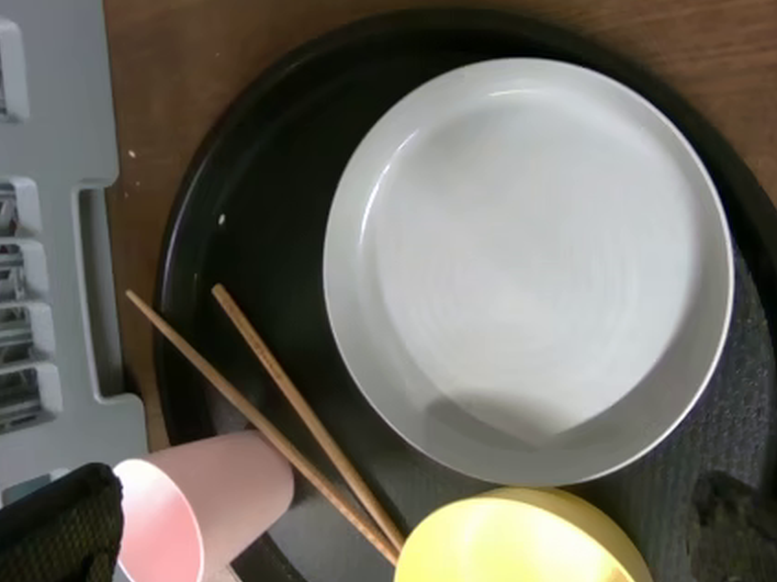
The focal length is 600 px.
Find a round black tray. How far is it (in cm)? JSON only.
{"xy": [245, 237], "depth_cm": 36.3}
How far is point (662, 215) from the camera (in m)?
0.240
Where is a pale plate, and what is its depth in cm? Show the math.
Pixel: (529, 243)
Edges: (528, 59), (528, 483)
Apparent span = 483 - 59 = 424 px
Actual span ≈ 18.3 cm
Depth = focal length * actual span / apparent span = 600 * 18.3 / 424 = 25.9 cm
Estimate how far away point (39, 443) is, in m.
0.376
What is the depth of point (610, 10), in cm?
25.0
